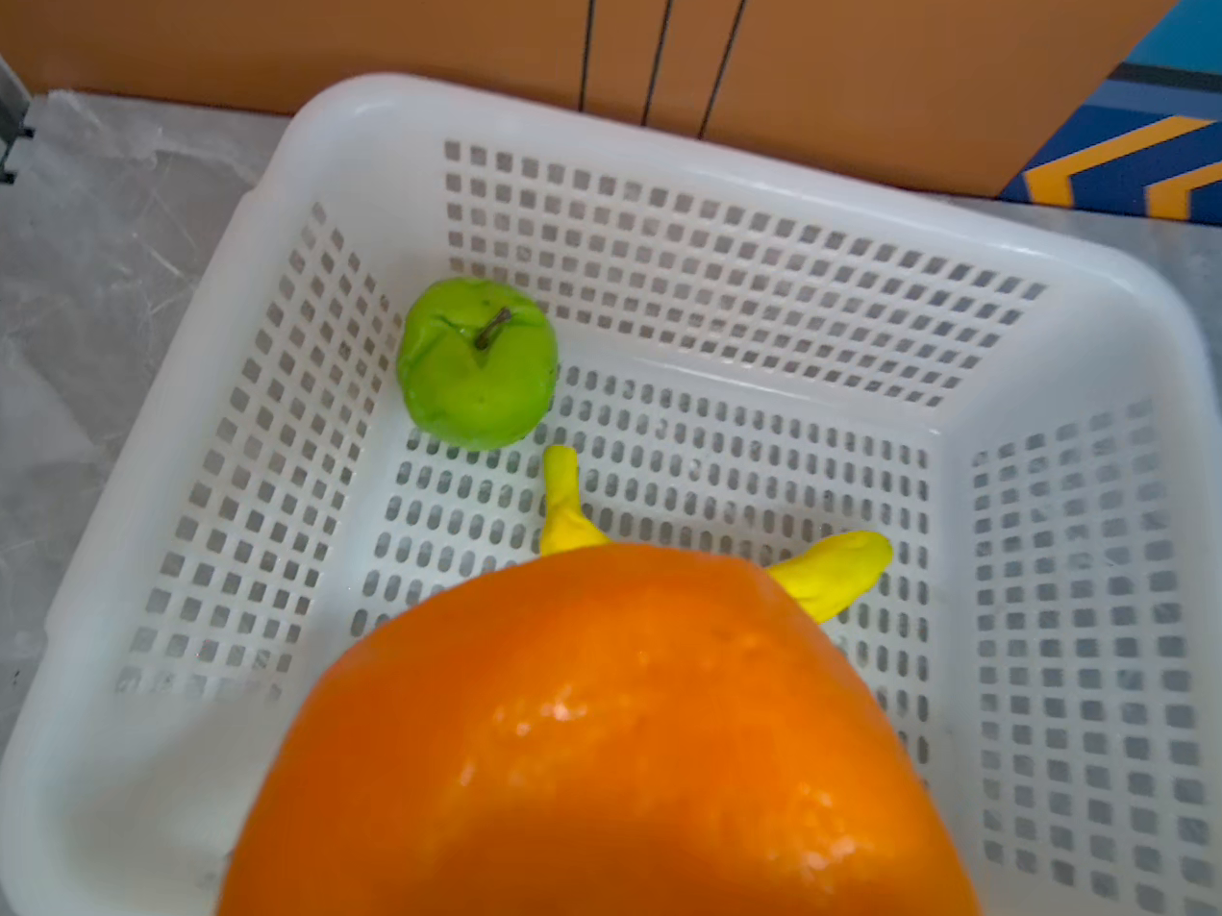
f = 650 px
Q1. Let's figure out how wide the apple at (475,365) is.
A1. 6.3cm

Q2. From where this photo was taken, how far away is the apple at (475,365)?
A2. 25.0cm

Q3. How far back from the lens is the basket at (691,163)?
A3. 24.7cm

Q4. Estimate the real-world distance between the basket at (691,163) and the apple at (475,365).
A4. 11.0cm

